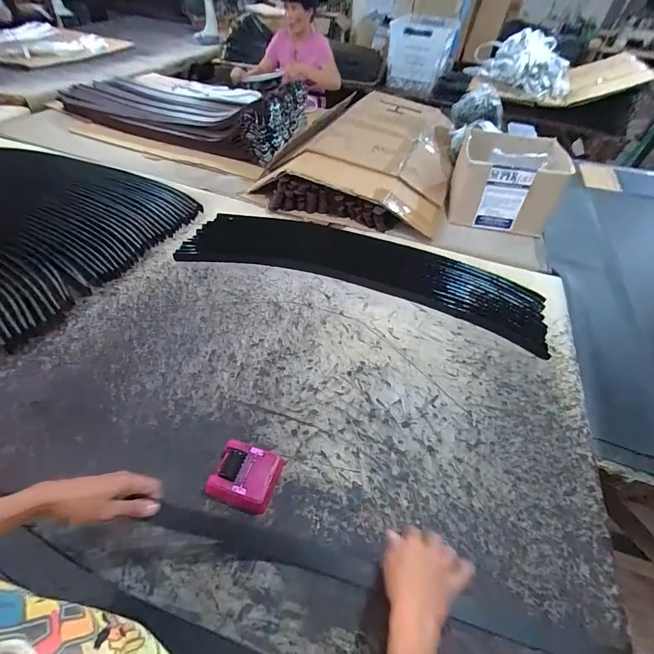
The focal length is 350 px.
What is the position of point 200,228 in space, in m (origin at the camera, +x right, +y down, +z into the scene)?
(-0.413, -0.323, 1.143)

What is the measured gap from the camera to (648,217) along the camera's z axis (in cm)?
163.2

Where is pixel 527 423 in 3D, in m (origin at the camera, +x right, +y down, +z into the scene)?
(0.450, 0.217, 0.785)

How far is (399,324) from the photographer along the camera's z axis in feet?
3.122

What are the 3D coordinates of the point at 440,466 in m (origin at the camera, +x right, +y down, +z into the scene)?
(0.225, 0.277, 0.695)

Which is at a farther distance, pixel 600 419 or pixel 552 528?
pixel 600 419

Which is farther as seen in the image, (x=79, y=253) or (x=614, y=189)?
(x=614, y=189)

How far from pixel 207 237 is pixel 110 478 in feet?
2.680

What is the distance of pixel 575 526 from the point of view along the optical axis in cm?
63.7

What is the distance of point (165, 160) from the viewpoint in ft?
4.987

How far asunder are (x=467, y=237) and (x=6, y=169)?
5.798ft

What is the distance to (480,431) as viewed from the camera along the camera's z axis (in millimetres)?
757

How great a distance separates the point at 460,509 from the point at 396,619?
0.954 feet

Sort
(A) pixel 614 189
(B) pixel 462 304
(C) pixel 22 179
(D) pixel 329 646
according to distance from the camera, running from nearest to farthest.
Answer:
1. (D) pixel 329 646
2. (B) pixel 462 304
3. (C) pixel 22 179
4. (A) pixel 614 189

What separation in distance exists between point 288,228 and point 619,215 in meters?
1.608

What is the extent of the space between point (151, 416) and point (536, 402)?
85.8 cm

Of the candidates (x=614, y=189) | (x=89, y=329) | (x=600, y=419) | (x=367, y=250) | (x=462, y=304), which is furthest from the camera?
(x=614, y=189)

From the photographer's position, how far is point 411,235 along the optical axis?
4.050ft

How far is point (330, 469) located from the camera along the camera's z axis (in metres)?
0.676

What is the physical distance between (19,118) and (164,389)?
172.0cm

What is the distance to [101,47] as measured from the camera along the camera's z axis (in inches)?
81.81

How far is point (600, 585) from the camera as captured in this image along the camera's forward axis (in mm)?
578

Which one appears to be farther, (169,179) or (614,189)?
(614,189)
